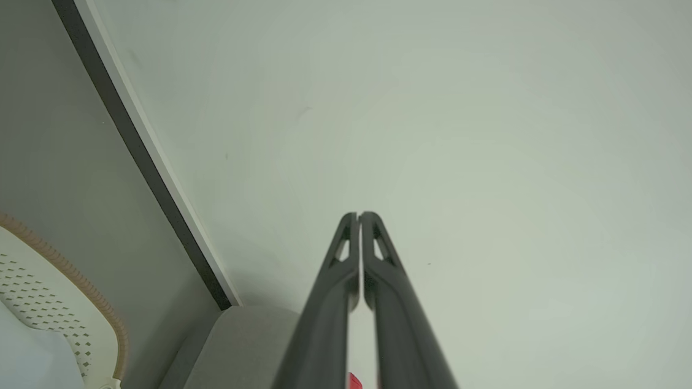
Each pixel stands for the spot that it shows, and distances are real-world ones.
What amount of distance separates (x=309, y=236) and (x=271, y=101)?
321 millimetres

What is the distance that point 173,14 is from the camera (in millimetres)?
481

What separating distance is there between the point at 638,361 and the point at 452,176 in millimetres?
1000

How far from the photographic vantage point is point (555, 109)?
51.6 centimetres

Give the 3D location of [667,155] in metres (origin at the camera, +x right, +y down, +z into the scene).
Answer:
(0.622, -0.075, 0.538)

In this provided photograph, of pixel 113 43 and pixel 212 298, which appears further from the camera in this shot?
pixel 212 298

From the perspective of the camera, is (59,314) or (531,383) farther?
(531,383)

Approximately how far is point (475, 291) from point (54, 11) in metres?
1.046

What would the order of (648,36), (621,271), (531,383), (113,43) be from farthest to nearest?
(531,383)
(621,271)
(113,43)
(648,36)

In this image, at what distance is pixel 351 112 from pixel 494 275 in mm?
546

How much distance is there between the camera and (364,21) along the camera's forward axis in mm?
469

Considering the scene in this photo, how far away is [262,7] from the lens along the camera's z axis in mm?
468

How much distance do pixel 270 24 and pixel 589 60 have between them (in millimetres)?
524

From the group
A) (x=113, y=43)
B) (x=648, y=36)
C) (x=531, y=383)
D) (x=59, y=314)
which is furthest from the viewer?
(x=531, y=383)

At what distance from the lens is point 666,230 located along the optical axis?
62.9cm

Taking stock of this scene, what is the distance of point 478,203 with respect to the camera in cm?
63.2

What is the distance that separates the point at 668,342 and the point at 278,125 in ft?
4.276

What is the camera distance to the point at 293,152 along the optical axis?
0.598m

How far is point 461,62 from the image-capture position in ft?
1.604

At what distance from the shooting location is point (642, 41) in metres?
0.446

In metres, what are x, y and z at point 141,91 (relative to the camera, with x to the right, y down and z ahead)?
(-0.379, -0.191, 0.554)

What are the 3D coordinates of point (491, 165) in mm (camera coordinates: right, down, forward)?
(288, -58, 583)

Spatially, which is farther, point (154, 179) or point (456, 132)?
point (154, 179)
